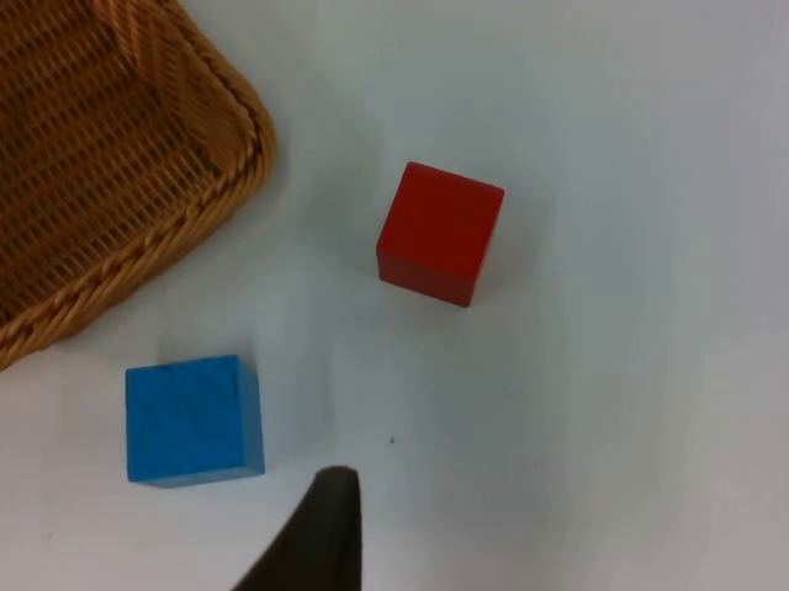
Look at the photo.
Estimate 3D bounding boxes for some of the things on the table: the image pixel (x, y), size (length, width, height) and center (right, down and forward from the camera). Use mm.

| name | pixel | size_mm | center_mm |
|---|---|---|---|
| blue cube | [197, 421] | [52, 51, 51] | [-89, 62, 349] |
| red cube | [438, 228] | [51, 49, 50] | [22, -27, 378] |

